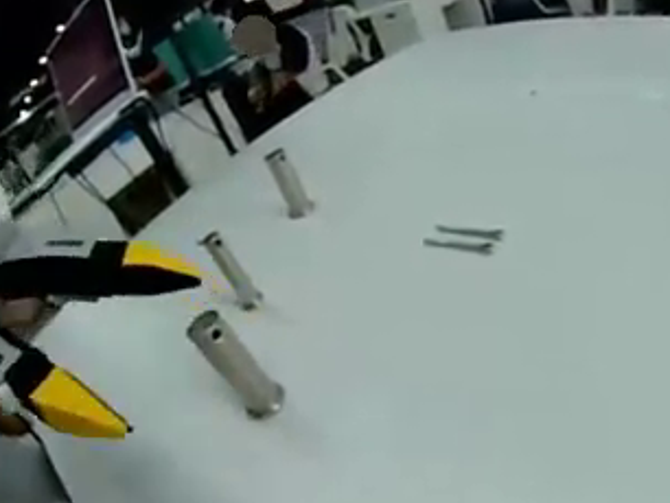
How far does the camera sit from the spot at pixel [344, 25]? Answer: 332.6 cm.
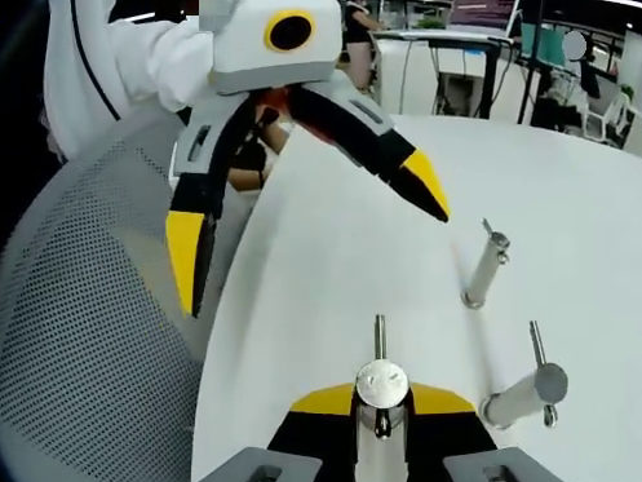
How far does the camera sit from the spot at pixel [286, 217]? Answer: 27.6 cm.
